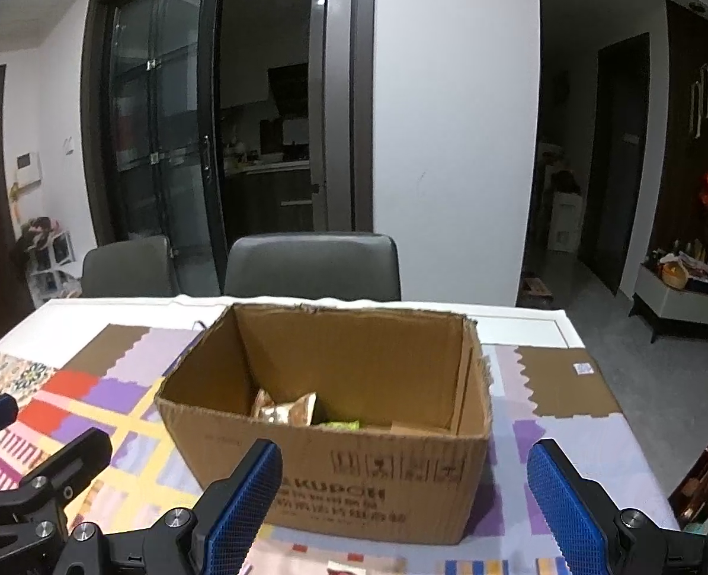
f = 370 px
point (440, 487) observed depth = 8 in.
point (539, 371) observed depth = 18 in.
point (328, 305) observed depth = 26 in.
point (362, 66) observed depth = 45 in.
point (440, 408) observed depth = 14 in.
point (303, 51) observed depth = 114 in.
